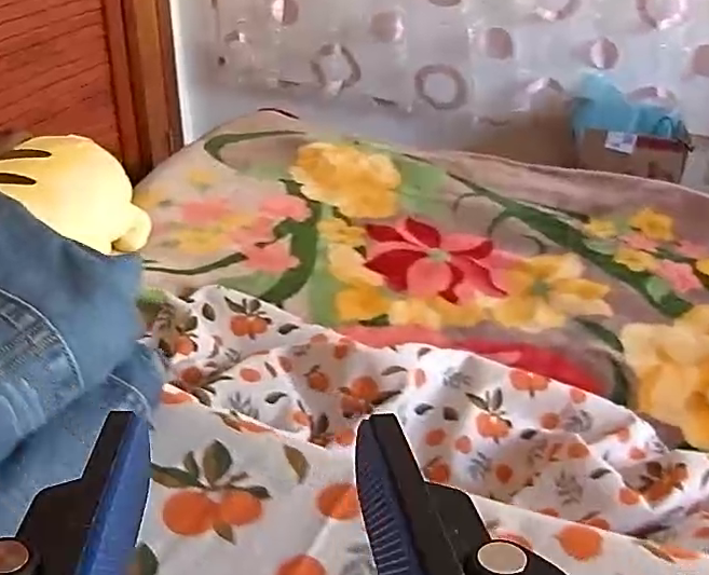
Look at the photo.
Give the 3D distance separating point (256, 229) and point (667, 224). About 712 mm.
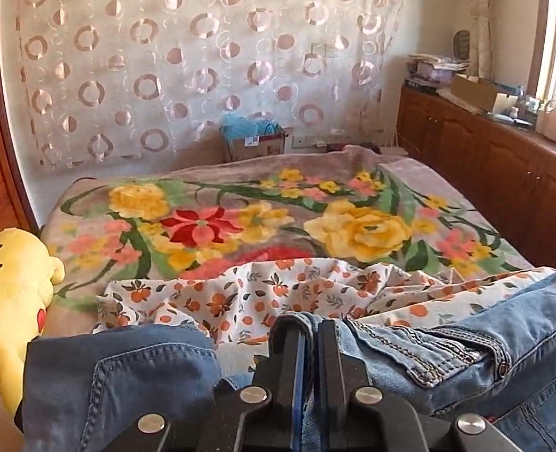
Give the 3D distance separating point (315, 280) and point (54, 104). About 1681 mm.
